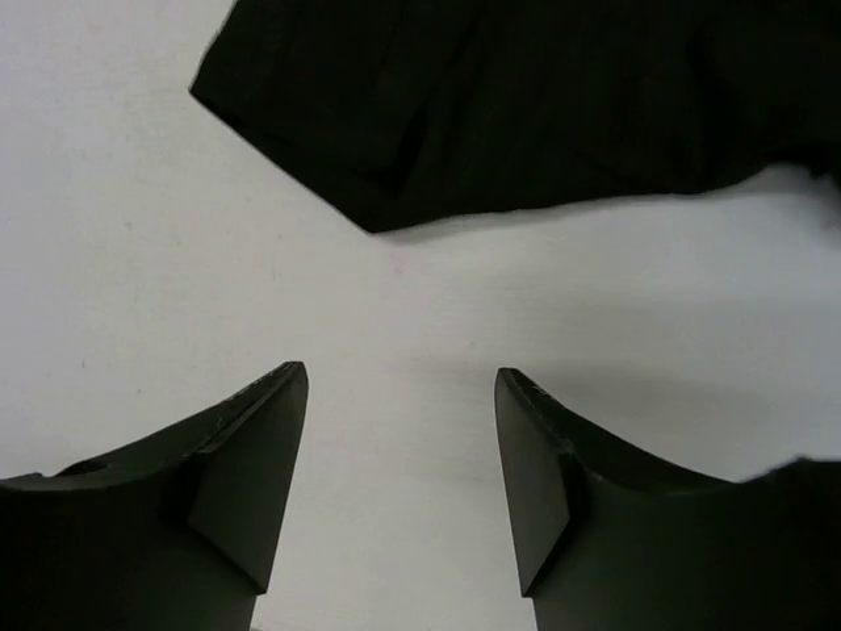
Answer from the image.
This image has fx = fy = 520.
Q1. Tell me the along-axis distance from the gripper's tips to the clothing near (x=413, y=111).
A1. 141 mm

